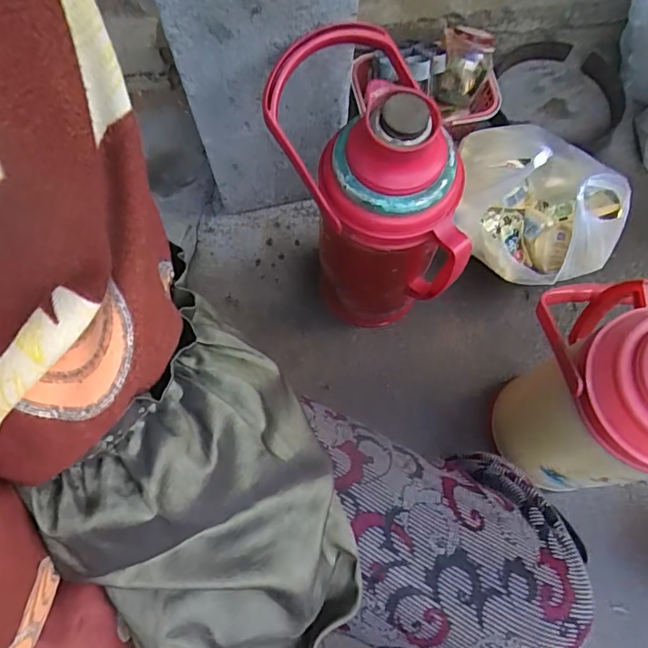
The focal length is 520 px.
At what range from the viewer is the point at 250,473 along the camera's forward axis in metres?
0.213

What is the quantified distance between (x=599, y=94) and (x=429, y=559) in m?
0.952

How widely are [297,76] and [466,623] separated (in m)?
0.552

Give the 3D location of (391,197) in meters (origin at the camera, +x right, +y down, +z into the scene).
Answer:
(0.065, -0.122, 0.500)

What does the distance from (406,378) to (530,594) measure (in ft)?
1.697

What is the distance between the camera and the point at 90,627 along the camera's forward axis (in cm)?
24.5

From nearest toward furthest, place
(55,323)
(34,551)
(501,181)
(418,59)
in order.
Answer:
(55,323) → (34,551) → (501,181) → (418,59)

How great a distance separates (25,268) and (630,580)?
2.663 feet

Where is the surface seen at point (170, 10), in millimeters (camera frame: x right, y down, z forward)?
(-141, -289, 478)

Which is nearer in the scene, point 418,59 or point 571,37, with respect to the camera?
point 418,59

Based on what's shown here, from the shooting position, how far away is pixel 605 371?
44.8cm

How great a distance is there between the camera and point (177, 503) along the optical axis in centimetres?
18.9

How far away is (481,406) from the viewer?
748 millimetres

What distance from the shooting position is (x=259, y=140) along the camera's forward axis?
67.6 centimetres

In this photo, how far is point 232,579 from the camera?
0.229 m

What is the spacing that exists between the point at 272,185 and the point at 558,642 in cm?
66.8

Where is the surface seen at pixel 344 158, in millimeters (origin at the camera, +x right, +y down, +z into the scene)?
(21, -166, 522)

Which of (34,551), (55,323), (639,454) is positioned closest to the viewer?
(55,323)

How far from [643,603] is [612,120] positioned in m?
0.740

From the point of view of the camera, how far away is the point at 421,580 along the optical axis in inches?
10.71

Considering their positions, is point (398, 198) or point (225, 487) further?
point (398, 198)

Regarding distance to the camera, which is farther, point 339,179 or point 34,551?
point 339,179

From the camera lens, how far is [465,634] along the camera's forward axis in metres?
0.265
